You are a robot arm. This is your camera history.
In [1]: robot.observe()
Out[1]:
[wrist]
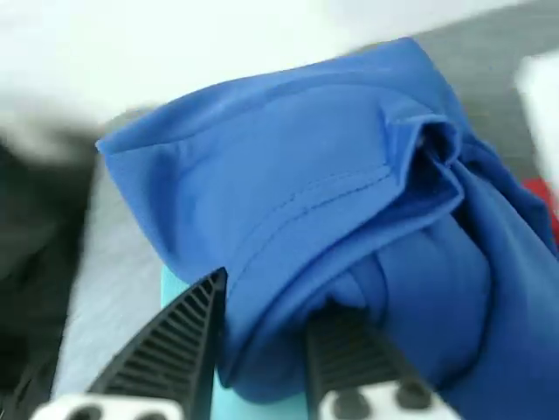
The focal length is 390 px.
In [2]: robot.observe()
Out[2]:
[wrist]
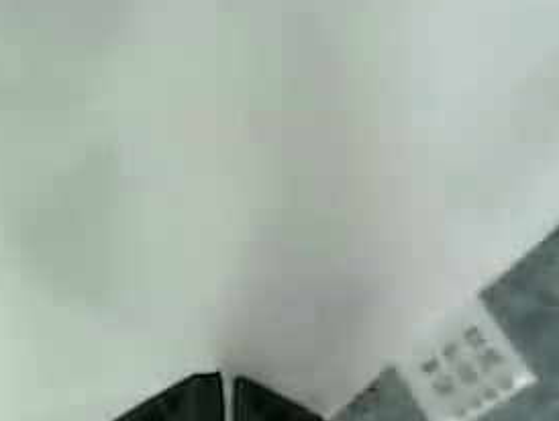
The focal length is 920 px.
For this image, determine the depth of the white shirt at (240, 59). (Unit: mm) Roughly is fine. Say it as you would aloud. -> one hundred thirty-six millimetres
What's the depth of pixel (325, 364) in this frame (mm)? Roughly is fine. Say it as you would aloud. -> one hundred fifty-six millimetres
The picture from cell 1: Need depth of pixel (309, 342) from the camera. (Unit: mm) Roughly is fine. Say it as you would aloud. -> ninety-six millimetres
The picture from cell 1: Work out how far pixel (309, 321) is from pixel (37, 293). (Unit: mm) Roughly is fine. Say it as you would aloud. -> five hundred twenty-six millimetres
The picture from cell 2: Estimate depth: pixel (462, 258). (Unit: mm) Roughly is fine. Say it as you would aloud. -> one hundred forty-nine millimetres
